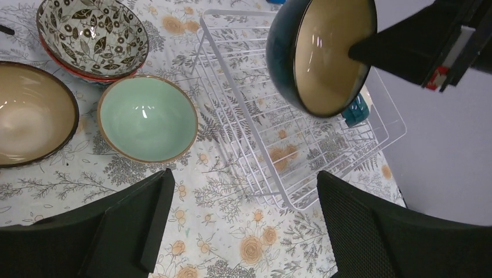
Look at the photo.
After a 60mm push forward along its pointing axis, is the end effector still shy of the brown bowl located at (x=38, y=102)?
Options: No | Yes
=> Yes
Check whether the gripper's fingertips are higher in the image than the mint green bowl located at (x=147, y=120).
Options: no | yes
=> no
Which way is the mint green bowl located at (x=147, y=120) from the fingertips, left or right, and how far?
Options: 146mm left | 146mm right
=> 146mm left
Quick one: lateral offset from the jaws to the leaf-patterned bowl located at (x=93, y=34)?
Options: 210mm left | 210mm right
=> 210mm left
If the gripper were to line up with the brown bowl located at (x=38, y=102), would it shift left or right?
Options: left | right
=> left
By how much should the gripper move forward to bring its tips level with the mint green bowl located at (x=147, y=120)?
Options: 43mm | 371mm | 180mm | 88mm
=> 180mm
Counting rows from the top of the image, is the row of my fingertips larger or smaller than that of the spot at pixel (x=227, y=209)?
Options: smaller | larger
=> smaller
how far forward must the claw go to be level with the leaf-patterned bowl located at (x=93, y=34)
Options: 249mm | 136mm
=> 249mm
